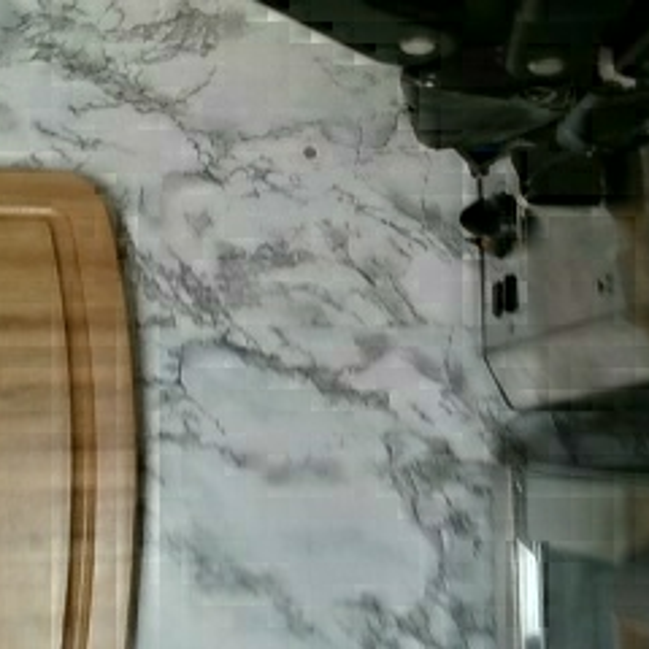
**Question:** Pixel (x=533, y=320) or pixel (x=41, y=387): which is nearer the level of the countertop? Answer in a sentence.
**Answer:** Pixel (x=41, y=387) is lower.

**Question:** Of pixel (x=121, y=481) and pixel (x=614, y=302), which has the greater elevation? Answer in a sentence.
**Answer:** It's pixel (x=614, y=302).

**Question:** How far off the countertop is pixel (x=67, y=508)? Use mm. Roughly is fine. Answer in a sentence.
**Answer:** It's 18 millimetres up.

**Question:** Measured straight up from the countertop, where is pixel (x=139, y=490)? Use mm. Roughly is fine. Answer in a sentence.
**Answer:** It's 0 millimetres up.

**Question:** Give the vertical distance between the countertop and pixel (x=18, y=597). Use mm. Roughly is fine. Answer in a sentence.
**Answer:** It's 18 millimetres up.

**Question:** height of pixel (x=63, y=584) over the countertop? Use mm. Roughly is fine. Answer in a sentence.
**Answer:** It's 18 millimetres up.

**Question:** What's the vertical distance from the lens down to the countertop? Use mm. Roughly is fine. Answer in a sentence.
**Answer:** It's 392 millimetres up.

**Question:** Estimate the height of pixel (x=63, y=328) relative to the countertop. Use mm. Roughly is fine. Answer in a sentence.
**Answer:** It's 18 millimetres up.

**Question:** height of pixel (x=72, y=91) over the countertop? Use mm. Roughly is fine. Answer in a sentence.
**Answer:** It's 0 millimetres up.

